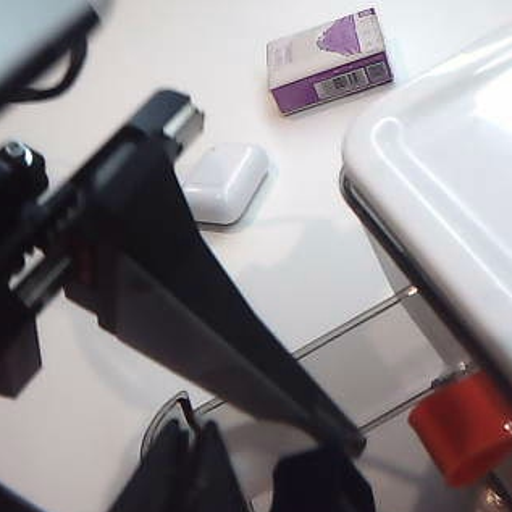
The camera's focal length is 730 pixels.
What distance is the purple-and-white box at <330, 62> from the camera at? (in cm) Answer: around 44.6 cm
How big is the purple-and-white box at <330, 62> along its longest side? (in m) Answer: around 0.073 m
